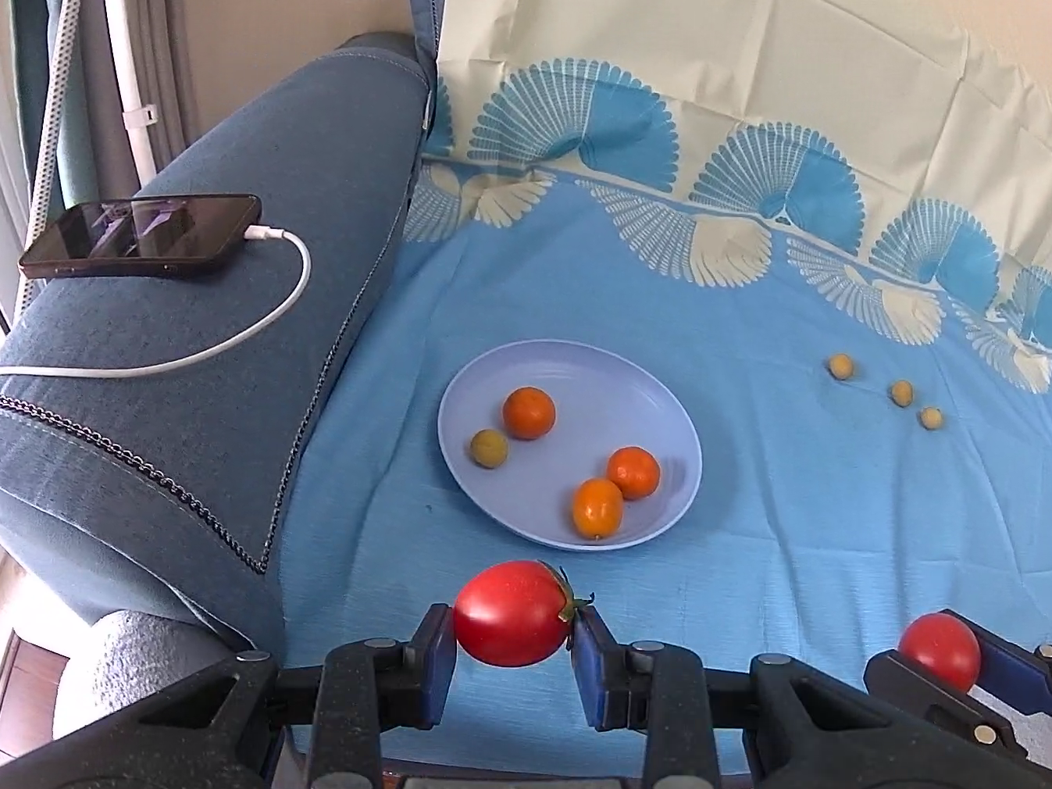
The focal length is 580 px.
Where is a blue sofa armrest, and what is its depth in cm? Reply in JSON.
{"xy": [201, 419], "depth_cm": 25.1}
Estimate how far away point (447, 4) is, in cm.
52.3
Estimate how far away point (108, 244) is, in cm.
26.0
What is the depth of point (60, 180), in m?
0.532
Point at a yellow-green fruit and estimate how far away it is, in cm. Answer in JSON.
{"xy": [488, 449], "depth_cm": 40.1}
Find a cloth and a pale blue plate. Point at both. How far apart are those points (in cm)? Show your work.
Cloth: at (846, 543), depth ≈ 42.1 cm
Pale blue plate: at (658, 418), depth ≈ 45.1 cm
Gap in the image plane ≈ 18.7 cm
Depth gap = 45.1 − 42.1 = 3.0 cm
Distance = √(gap in the image plane² + depth gap²) = √(18.7² + 3.0²) = 18.9 cm
